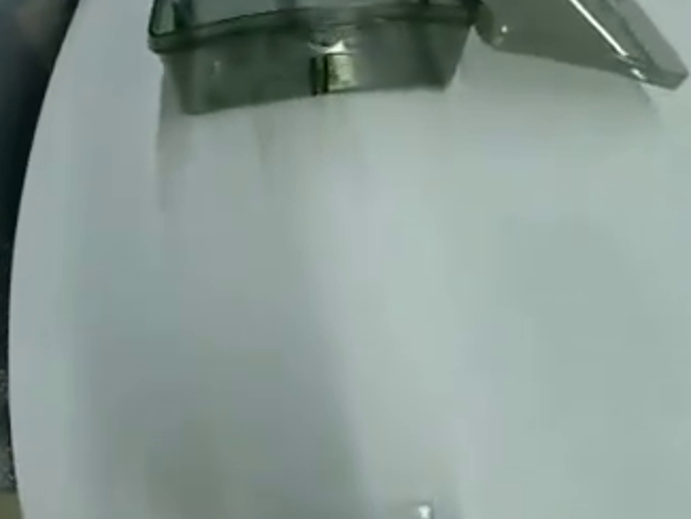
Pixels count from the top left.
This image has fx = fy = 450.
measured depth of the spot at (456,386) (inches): 5.2
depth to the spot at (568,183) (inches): 6.5
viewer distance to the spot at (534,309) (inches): 5.6
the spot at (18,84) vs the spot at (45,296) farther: spot at (18,84)
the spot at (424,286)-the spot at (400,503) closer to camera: spot at (400,503)
